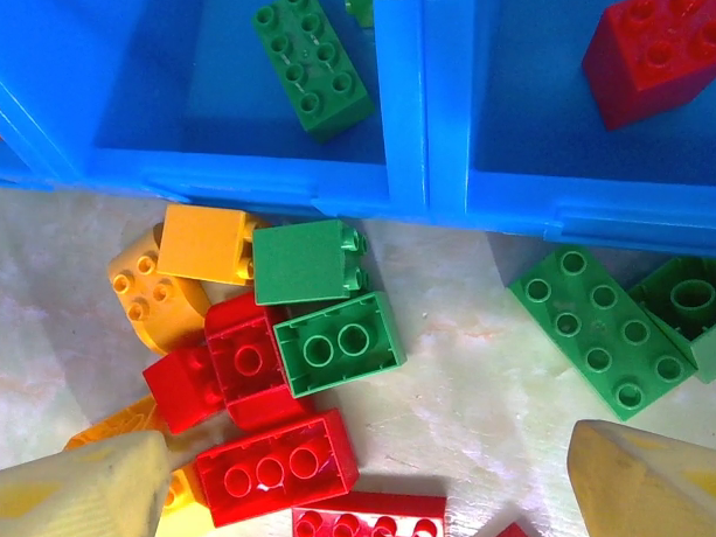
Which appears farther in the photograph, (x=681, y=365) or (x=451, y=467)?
(x=451, y=467)

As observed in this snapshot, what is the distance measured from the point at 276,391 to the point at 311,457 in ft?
0.101

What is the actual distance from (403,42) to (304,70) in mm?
104

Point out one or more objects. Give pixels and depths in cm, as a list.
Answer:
- tray wall (403, 106): 11.9 cm
- red brick (659, 49): 14.7 cm
- flat green brick (596, 328): 16.5 cm
- upturned green brick (339, 343): 18.6 cm

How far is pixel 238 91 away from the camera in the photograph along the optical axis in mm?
231

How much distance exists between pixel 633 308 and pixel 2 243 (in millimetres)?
329

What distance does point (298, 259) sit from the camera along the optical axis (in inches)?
7.28

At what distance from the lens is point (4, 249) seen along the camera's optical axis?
0.267 m

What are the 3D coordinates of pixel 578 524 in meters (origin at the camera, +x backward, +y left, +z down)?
(-0.179, -0.088, 0.103)

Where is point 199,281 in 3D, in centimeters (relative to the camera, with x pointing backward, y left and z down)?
(-22.8, 8.0, 0.7)

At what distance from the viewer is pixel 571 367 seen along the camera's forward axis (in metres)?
0.185

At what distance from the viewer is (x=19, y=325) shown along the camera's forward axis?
25.9 cm

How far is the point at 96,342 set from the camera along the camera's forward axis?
245 mm

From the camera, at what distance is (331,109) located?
0.643ft

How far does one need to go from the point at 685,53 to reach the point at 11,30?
22.2cm

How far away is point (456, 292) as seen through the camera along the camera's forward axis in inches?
7.83

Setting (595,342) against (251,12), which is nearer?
(595,342)

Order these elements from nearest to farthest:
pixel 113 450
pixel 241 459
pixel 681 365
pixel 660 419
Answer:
pixel 113 450 < pixel 681 365 < pixel 660 419 < pixel 241 459
